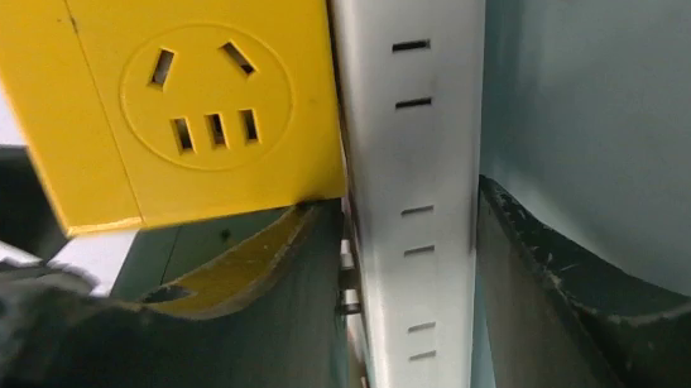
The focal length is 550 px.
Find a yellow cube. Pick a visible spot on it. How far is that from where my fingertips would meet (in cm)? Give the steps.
Where the fingertips would meet: pixel (408, 188), depth ≈ 14.9 cm
Yellow cube: pixel (147, 6), depth ≈ 9.3 cm
Ahead = object depth - fingertip depth = 9.3 - 14.9 = -5.6 cm
Right of the fingertips ≈ -4.5 cm
Down from the fingertips ≈ -3.8 cm
Distance = √(ahead² + right² + down²) = √((-5.6)² + (-4.5)² + (-3.8)²) = 8.1 cm
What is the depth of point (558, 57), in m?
0.119
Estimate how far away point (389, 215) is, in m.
0.123
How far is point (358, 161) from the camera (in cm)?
11.6
